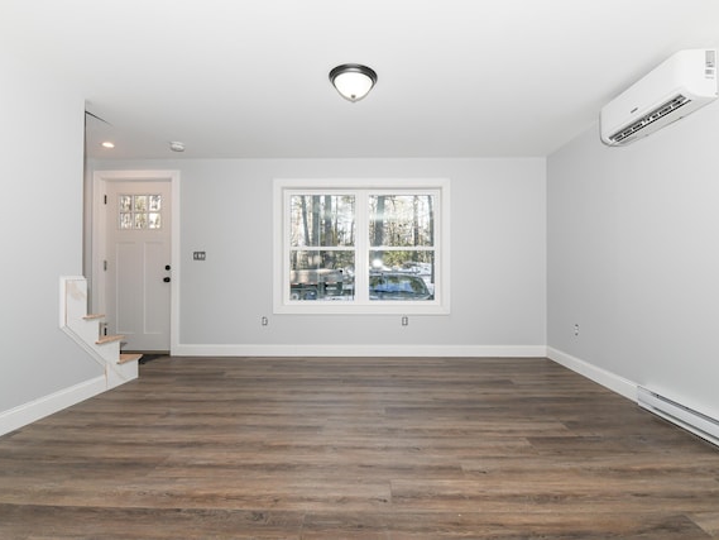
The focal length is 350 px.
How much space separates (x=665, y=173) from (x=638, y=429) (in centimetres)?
177

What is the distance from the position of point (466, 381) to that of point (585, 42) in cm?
274

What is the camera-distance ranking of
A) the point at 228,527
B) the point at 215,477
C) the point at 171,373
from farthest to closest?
the point at 171,373
the point at 215,477
the point at 228,527

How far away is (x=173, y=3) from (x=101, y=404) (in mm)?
2807

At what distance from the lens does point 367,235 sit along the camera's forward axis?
14.9 feet

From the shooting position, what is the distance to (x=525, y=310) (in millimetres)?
4205

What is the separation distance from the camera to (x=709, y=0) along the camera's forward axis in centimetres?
168

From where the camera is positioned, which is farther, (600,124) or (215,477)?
(600,124)

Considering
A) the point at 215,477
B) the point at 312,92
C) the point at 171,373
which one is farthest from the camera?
the point at 171,373

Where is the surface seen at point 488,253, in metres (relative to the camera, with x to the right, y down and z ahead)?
(1.59, -0.20, 4.26)

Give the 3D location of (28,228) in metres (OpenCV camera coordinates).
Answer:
(-2.23, -0.28, 2.52)

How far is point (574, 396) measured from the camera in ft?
9.36

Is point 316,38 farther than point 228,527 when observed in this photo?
Yes

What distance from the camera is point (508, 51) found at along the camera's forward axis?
2141mm

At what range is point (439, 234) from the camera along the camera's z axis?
4.42m

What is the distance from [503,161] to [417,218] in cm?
125

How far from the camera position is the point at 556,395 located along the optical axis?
9.49ft

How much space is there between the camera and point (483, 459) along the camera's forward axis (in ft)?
6.21

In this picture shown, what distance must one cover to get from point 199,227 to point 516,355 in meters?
4.19

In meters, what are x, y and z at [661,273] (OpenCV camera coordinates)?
(2.19, 0.03, 2.44)

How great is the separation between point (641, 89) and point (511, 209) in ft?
6.66

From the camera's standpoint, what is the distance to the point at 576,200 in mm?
3530

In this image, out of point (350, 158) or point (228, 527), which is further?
point (350, 158)
